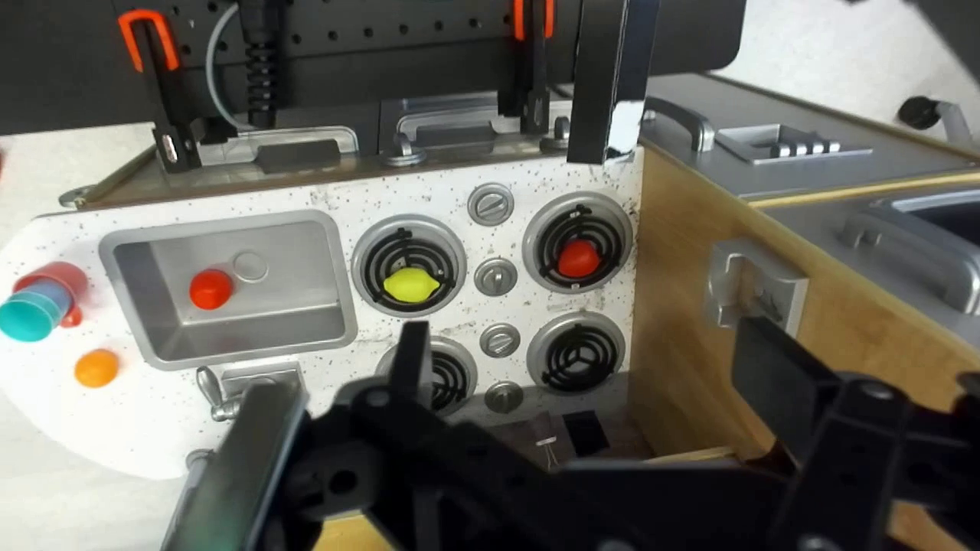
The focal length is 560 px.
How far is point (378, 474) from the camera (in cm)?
10.2
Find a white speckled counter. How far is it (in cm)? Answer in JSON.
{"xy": [54, 428], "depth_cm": 69.6}
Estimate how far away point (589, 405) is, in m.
0.780
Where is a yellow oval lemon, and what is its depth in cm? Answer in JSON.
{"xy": [411, 285], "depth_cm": 63.0}
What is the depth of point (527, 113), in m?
0.429
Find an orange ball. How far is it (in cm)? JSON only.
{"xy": [96, 369], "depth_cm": 63.8}
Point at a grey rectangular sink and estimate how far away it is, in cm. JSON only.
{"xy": [283, 280], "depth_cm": 72.0}
